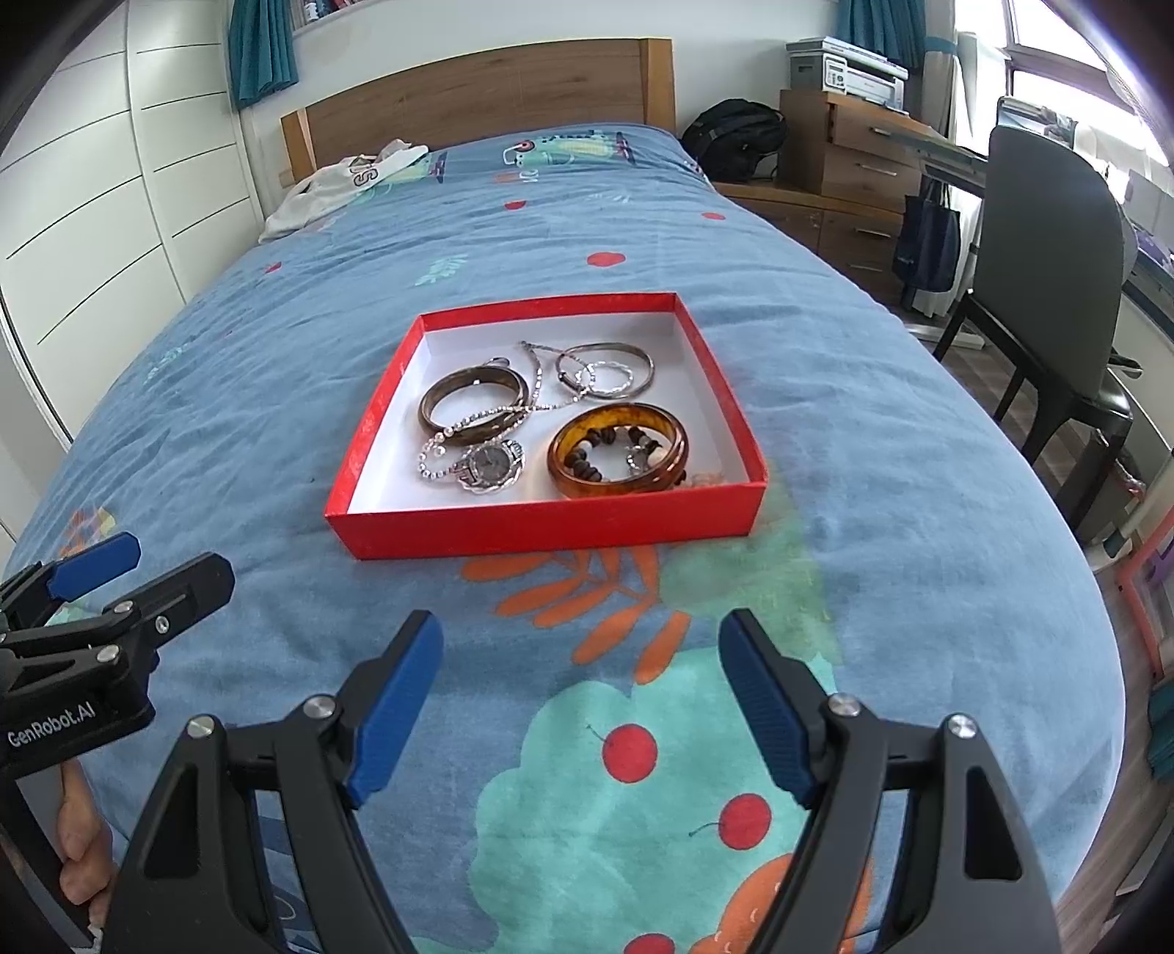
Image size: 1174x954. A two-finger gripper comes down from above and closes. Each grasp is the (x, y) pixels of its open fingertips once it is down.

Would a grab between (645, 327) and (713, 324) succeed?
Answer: No

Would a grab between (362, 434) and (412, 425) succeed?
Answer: Yes

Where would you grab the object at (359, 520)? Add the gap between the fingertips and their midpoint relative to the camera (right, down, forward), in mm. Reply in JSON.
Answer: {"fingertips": [[666, 385], [745, 379]], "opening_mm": 52, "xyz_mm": [78, -70, 266]}

